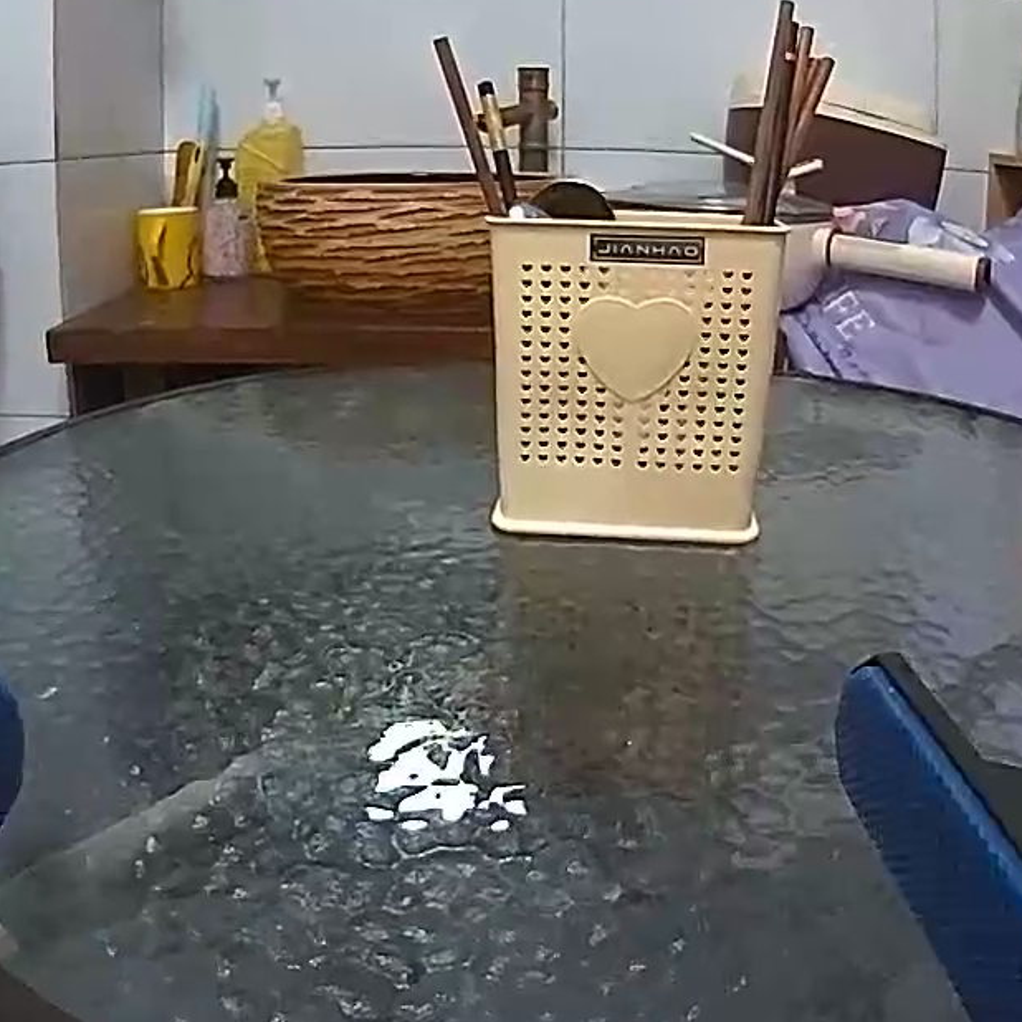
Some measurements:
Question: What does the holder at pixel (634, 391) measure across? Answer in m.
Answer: 0.132

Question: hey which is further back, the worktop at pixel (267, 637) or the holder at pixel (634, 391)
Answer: holder

